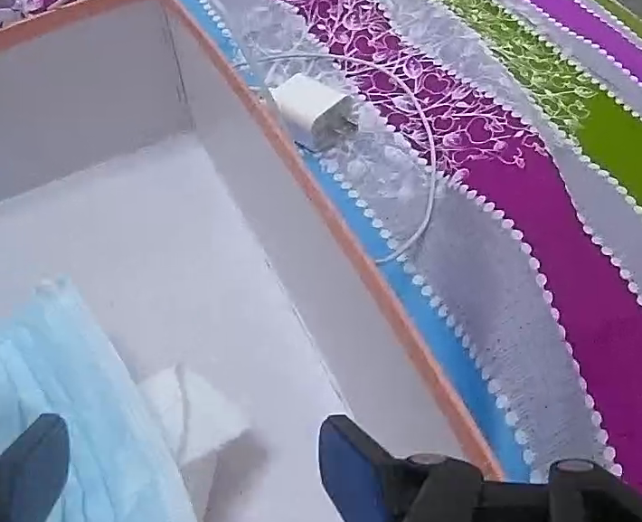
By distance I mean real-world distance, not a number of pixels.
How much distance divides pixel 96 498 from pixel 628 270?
299 millimetres

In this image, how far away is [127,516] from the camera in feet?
0.739

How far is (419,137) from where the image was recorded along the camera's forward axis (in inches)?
16.92

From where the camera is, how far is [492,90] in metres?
0.439

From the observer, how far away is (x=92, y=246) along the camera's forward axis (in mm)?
379

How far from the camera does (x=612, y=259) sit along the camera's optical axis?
0.359 meters

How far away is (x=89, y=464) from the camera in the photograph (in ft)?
0.804

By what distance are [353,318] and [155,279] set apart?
0.154 m

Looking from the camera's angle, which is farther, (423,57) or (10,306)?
(423,57)

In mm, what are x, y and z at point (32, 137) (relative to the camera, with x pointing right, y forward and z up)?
(-177, 386, 78)

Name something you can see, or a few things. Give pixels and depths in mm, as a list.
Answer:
- orange-rimmed box (373, 289): 217 mm

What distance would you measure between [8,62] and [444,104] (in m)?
0.281

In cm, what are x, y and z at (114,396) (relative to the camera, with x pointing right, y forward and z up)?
(-8.2, 25.8, -5.5)

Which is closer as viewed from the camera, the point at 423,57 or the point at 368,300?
the point at 368,300

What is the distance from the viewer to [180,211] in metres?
0.393

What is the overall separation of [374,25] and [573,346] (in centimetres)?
30.5

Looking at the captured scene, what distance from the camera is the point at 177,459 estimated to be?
0.255 meters

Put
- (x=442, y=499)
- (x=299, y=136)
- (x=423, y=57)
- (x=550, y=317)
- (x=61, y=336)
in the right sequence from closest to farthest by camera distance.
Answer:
(x=442, y=499), (x=61, y=336), (x=550, y=317), (x=299, y=136), (x=423, y=57)
